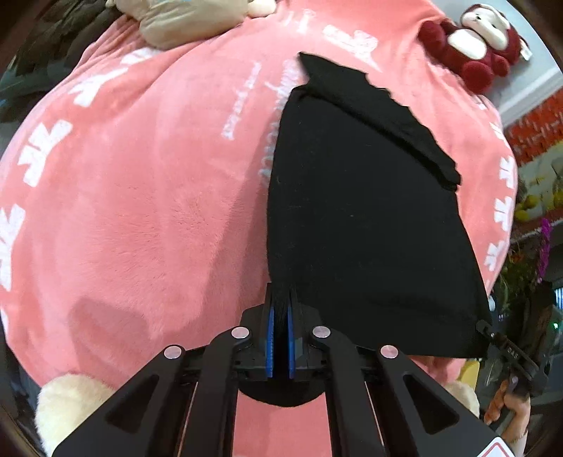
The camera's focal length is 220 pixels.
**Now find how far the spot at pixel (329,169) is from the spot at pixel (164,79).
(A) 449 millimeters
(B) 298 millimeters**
B

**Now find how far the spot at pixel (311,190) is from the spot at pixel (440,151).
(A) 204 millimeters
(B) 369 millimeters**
B

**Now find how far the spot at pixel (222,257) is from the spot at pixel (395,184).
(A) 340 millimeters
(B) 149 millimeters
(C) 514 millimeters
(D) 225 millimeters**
D

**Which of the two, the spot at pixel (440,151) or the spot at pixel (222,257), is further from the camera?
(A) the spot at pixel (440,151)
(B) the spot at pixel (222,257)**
A

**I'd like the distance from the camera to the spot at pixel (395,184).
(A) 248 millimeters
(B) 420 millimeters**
A

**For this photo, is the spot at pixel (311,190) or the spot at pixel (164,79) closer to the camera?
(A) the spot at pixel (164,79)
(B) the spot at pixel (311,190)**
B

